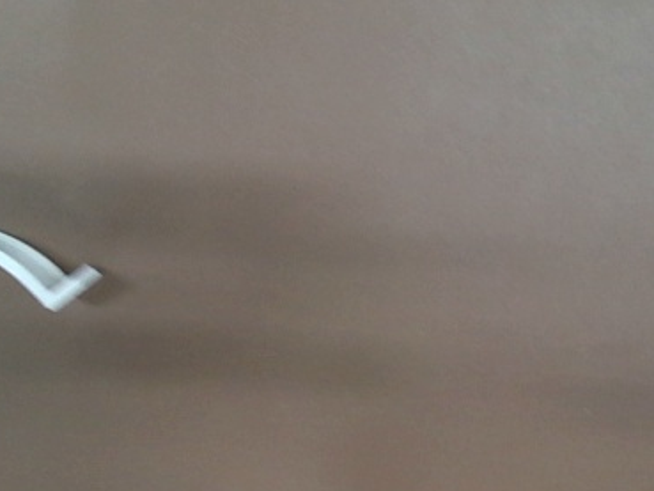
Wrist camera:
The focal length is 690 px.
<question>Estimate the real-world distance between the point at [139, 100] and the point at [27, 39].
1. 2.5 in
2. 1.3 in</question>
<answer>1. 2.5 in</answer>
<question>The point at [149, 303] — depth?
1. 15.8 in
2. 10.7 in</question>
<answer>1. 15.8 in</answer>
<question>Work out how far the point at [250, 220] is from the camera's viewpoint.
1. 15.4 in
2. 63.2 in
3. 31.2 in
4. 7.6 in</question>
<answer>1. 15.4 in</answer>
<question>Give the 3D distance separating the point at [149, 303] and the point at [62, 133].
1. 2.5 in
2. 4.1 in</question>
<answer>2. 4.1 in</answer>
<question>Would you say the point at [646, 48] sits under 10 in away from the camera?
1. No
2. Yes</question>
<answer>1. No</answer>
